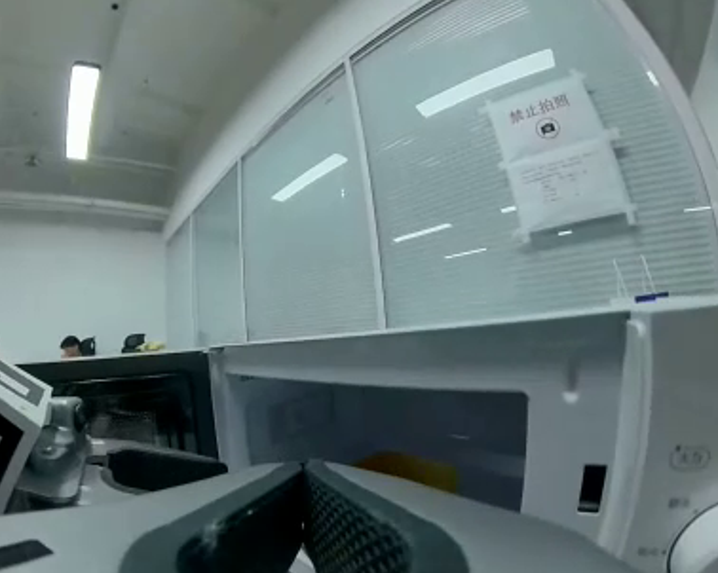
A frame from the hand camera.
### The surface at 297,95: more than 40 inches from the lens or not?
Yep

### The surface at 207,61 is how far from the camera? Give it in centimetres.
It's about 209.2 centimetres away.

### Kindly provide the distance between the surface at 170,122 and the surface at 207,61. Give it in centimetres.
Somewhere around 94.8 centimetres.

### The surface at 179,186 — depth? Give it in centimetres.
The surface at 179,186 sits about 289.6 centimetres away.

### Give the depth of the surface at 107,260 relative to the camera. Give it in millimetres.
Roughly 2673 millimetres.

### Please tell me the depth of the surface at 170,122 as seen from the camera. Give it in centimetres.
Its depth is about 262.5 centimetres.

